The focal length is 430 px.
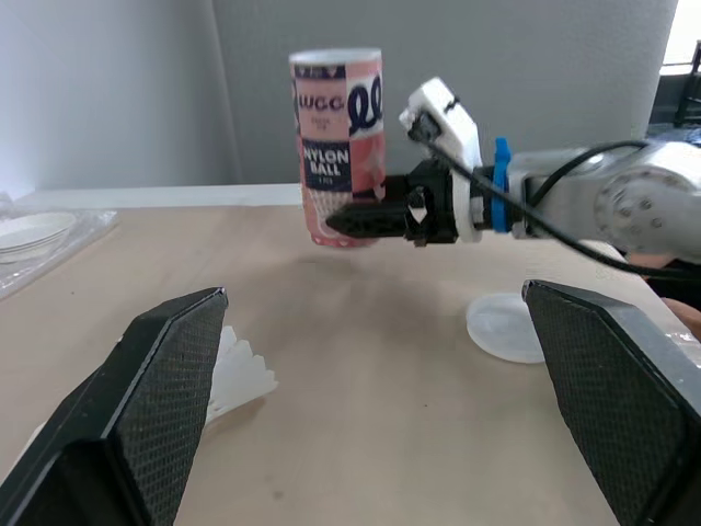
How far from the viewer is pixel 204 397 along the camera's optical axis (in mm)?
85

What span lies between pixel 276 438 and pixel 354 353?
0.084 metres

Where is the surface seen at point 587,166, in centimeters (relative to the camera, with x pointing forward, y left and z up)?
(26.7, -14.8, 6.1)

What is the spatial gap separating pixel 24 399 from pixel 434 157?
332mm

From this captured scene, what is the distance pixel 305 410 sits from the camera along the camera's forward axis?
0.866ft

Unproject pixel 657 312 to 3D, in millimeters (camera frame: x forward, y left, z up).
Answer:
(315, -227, -37)

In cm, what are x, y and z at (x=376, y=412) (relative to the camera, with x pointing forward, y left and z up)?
(25.8, -1.5, -9.0)

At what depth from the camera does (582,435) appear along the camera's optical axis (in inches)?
3.11

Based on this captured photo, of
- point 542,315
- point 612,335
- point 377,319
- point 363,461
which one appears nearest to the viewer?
point 612,335

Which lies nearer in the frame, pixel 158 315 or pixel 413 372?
pixel 158 315

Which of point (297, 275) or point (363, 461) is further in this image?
point (297, 275)

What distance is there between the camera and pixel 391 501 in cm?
20.8

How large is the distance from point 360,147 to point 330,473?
0.786 feet

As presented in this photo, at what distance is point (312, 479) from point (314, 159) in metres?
0.239

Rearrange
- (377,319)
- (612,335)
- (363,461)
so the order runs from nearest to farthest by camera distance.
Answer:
(612,335)
(363,461)
(377,319)

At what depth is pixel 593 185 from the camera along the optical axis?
0.259 metres

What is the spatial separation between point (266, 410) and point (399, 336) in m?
0.109

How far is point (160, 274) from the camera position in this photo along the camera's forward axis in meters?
0.433

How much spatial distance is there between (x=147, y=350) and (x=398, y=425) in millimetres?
206

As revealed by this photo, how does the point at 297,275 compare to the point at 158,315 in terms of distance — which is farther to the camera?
the point at 297,275

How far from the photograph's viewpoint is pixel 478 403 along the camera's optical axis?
258 mm

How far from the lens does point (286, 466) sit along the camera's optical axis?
23.0 cm

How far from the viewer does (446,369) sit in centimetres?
28.5
